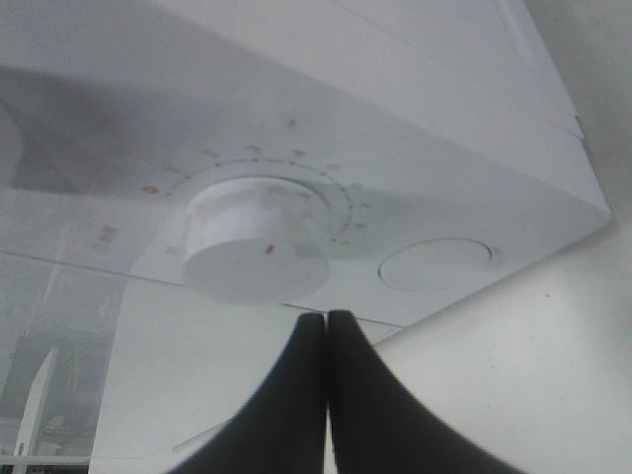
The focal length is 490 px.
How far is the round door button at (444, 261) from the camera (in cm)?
15.1
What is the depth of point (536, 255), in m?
0.16
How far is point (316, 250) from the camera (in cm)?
11.6
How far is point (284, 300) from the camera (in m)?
0.13
